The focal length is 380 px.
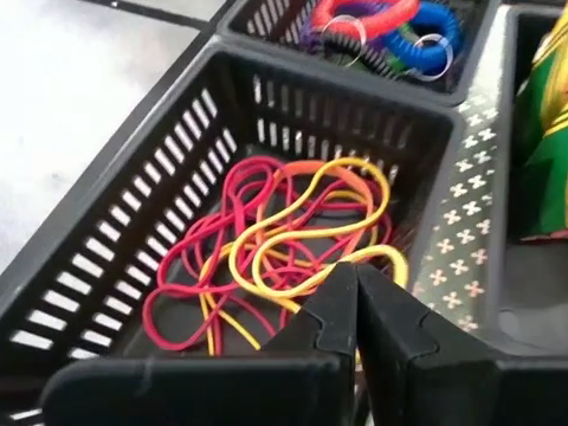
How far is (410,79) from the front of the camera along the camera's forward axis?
210mm

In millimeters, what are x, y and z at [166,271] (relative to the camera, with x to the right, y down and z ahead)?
(-50, 25, 171)

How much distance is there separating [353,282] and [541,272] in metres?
0.121

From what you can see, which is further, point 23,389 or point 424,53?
point 424,53

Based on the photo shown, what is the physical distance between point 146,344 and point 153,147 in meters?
0.081

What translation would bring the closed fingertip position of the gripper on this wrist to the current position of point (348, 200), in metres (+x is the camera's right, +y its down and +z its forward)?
(0.010, -0.026, 0.071)

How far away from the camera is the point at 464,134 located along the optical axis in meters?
0.143

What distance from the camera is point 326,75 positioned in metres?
0.154

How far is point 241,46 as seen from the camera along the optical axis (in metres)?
0.166

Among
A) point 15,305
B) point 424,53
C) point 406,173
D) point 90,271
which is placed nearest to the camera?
point 15,305

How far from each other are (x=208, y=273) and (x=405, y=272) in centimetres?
8.4

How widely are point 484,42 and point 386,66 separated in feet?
0.174

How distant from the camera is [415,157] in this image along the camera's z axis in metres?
0.159

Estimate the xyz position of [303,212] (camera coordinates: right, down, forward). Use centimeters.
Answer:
(0.9, 0.0, 17.9)

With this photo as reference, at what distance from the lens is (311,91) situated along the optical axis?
0.530 feet

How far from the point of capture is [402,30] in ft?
0.657

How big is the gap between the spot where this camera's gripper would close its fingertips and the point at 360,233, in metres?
0.058

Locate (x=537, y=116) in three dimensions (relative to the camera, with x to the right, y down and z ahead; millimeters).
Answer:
(101, -39, 143)

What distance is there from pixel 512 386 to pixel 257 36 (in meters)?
0.196

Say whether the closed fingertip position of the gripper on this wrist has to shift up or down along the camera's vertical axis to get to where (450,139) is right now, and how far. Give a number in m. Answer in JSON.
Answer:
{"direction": "up", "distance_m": 0.047}

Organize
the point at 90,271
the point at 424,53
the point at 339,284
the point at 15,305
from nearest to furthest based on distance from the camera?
1. the point at 339,284
2. the point at 15,305
3. the point at 90,271
4. the point at 424,53

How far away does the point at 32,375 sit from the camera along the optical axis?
0.133 m

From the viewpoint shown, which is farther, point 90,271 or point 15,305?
point 90,271

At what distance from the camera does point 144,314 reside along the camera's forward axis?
0.536 feet

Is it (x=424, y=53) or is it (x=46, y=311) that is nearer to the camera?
(x=46, y=311)

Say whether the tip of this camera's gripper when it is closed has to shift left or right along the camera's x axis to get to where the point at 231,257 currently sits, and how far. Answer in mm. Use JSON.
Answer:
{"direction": "left", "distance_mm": 42}

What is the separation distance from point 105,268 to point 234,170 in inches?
2.77
